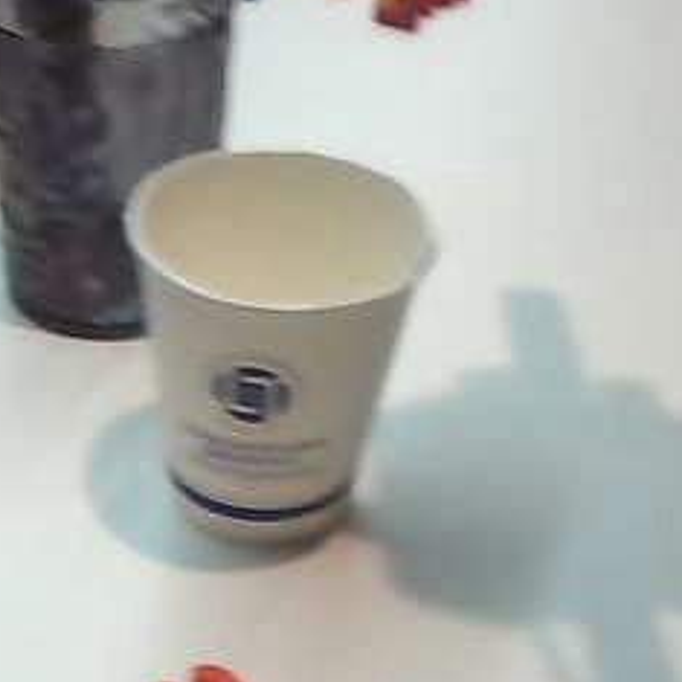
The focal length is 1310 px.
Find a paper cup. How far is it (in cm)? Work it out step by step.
Position in the image: (285, 262)
Endpoints: (266, 154), (329, 526)
Apparent size = √((329 - 266)² + (526 - 154)²) = 377 px
True size ≈ 9.9 cm
Depth = focal length × true size / apparent size = 1310 × 9.9 / 377 = 34.4 cm
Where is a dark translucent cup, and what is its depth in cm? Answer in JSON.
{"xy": [134, 111], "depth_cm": 37.4}
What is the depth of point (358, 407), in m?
0.33
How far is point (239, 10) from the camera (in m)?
0.61
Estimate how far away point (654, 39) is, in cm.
58.9
